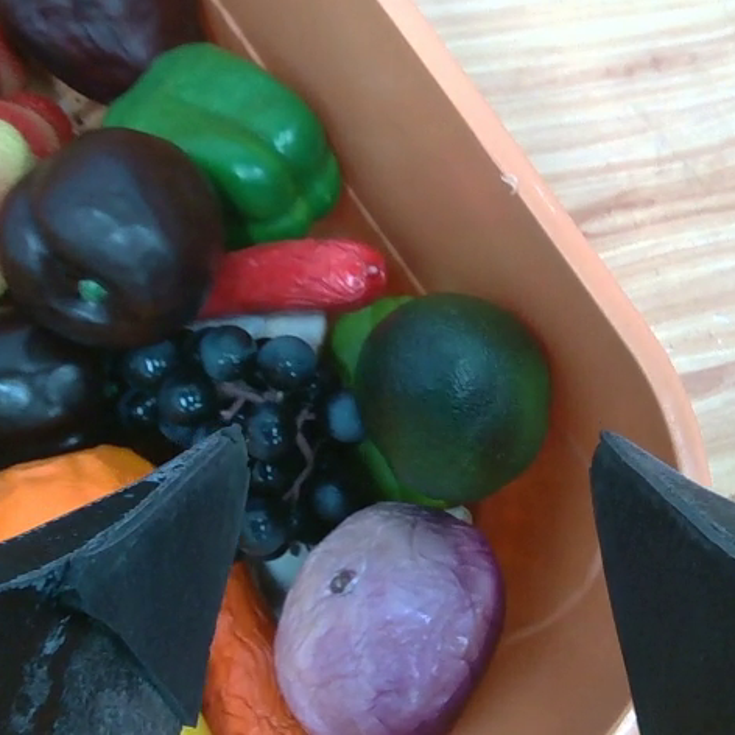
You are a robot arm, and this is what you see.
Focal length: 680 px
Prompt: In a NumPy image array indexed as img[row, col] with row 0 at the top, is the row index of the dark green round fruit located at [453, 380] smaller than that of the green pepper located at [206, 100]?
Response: no

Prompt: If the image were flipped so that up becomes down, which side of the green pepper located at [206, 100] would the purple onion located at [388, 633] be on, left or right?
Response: right

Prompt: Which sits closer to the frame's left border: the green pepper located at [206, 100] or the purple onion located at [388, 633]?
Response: the green pepper

